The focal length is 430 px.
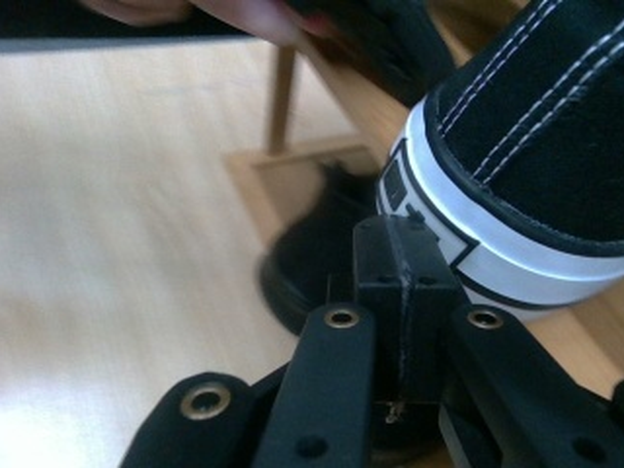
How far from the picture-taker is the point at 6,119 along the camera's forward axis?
1.261 feet

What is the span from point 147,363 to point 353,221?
0.552ft

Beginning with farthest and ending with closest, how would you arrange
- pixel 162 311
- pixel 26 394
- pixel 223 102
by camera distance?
pixel 223 102, pixel 162 311, pixel 26 394

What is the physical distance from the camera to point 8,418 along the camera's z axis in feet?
0.827

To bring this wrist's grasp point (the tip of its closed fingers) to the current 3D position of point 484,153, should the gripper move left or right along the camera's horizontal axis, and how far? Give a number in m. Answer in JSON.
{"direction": "right", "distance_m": 0.030}

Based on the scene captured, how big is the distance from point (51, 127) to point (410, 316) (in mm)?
407

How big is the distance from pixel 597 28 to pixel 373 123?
0.079 metres

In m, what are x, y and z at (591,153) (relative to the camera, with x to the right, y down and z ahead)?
(0.069, -0.020, 0.098)

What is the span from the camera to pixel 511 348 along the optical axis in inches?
2.54

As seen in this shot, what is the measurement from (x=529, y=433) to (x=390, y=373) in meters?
0.036

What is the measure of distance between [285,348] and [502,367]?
0.252 m

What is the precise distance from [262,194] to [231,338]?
0.127m

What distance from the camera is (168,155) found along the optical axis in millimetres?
391

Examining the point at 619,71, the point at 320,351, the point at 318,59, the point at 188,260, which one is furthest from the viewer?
the point at 188,260

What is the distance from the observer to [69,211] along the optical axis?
33.9cm

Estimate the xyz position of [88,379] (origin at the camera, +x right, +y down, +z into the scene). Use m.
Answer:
(-0.136, 0.089, 0.270)

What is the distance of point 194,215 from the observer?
0.357 metres

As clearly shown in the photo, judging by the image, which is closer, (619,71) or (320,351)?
(320,351)

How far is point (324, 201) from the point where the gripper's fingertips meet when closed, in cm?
11.7

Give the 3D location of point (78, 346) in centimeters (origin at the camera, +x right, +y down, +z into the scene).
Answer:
(-14.7, 7.1, 28.1)

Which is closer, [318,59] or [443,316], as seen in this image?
[443,316]

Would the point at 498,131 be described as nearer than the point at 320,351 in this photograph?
No

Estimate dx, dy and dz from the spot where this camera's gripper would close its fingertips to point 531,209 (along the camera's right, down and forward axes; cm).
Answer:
(4.1, -1.3, -0.2)

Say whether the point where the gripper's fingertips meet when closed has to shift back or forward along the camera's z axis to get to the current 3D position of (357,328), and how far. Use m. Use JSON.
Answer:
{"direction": "back", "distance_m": 0.039}

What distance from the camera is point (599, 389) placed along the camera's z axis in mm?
94

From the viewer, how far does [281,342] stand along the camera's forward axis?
0.302 m

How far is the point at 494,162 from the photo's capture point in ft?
0.368
